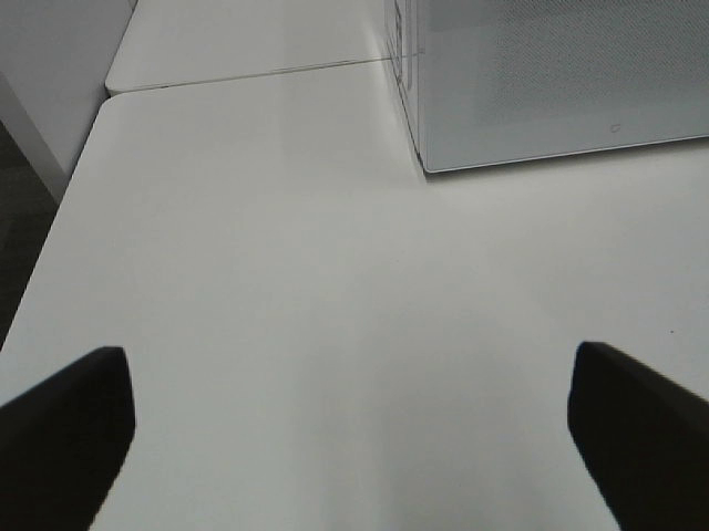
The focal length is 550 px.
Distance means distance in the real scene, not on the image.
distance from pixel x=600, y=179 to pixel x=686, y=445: 46.8 cm
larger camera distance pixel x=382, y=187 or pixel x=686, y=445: Pixel x=382, y=187
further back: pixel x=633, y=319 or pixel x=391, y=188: Pixel x=391, y=188
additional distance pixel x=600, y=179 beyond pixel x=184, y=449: 13.6 cm
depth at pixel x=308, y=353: 41.4 cm
